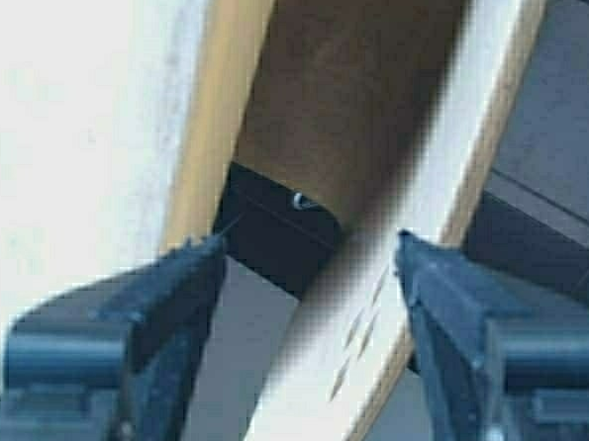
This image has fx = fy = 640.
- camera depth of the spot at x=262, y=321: 99.6 centimetres
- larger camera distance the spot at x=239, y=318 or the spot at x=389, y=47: the spot at x=239, y=318
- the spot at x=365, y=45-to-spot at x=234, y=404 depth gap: 34.9 centimetres
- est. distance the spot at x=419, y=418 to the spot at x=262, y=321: 28.1 centimetres
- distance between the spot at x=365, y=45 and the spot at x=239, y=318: 56.4 centimetres
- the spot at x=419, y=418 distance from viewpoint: 96.5 centimetres
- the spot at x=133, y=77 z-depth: 28.2 centimetres
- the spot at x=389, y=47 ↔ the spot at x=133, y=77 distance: 28.7 centimetres
